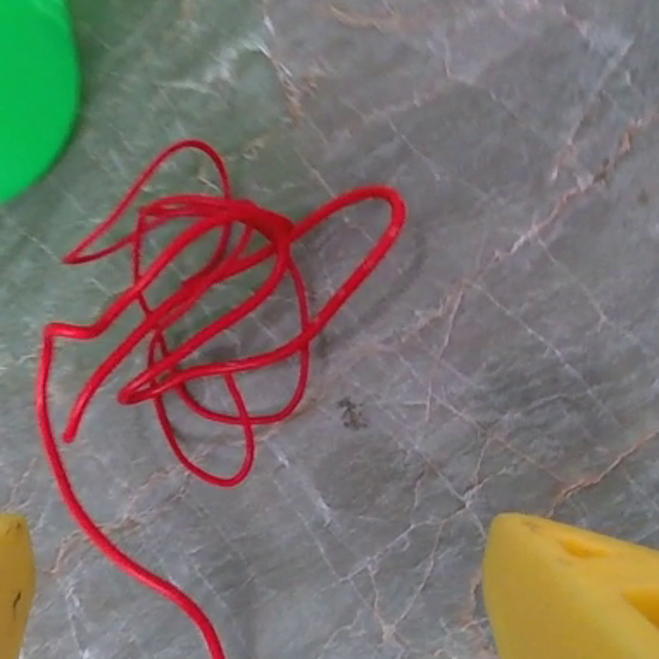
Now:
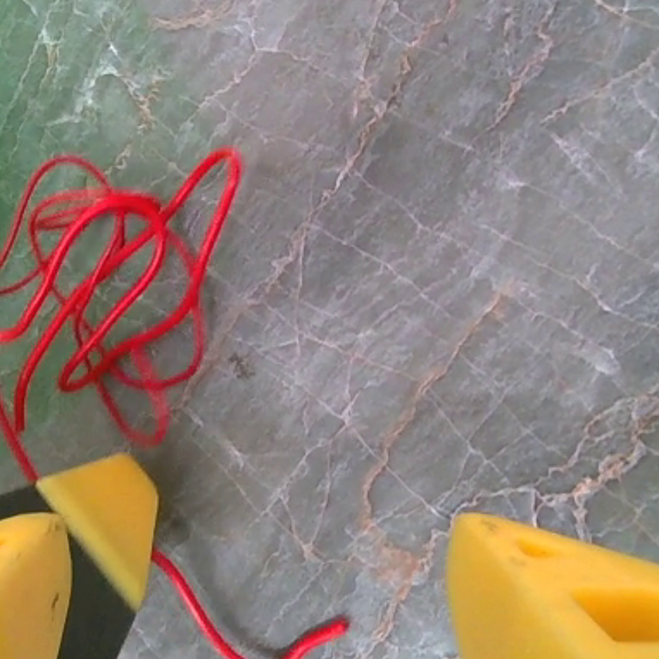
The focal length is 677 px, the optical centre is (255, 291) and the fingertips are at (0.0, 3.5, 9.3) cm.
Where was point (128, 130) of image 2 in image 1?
[267, 119]
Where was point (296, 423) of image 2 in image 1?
[405, 492]
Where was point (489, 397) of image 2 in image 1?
[644, 520]
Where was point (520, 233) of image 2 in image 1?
out of view
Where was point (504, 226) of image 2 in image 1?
out of view
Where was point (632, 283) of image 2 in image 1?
out of view
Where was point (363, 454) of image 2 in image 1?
[479, 544]
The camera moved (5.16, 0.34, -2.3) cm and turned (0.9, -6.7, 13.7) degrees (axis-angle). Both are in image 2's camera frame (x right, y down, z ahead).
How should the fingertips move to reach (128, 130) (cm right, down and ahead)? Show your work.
Same point in image 1: (267, 119)
Lens distortion: small
Corrected for the turn = (267, 119) rotated by (-0.9, 6.7, -13.7) degrees = (306, 122)
Shift in x = 306 - 128 = 178 px
Pixels from centre = 306 - 255 = 51 px
Depth = (focal length * move right - pixels from centre * move ahead) / shift = (677 * 5.16 - 51 * (-2.3)) / 178 = (3493.32 - (-117.3)) / 178 = 3610.62 / 178 = 20.3 cm
Right of the camera = (x - centre x) * depth / focal length = (128 - 255) * 20.3 / 677 = -3.8 cm
Down from the camera = (y - centre y) * depth / focal length = (130 - 291) * 20.3 / 677 = -4.8 cm
From the fingertips = (right, down, depth) - fingertips = (-3.8, -4.8, 20.3) - (0.0, 3.5, 9.3) = (-3.8, -8.3, 11.0) cm
Between the fingers? no
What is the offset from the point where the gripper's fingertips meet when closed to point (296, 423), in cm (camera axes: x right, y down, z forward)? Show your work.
Same point in image 1: (405, 492)
Lens distortion: small
Corrected for the turn = (405, 492) rotated by (-0.9, 6.7, -13.7) degrees = (538, 459)
Shift in x = 538 - 296 = 242 px
Pixels from centre = 538 - 255 = 283 px
Depth = (focal length * move right - pixels from centre * move ahead) / shift = (677 * 5.16 - 283 * (-2.3)) / 242 = (3493.32 - (-650.9)) / 242 = 4144.22 / 242 = 17.1 cm
Right of the camera = (x - centre x) * depth / focal length = (296 - 255) * 17.1 / 677 = 1.0 cm
Down from the camera = (y - centre y) * depth / focal length = (423 - 291) * 17.1 / 677 = 3.3 cm
From the fingertips = (right, down, depth) - fingertips = (1.0, 3.3, 17.1) - (0.0, 3.5, 9.3) = (1.0, -0.2, 7.8) cm
Between the fingers? no
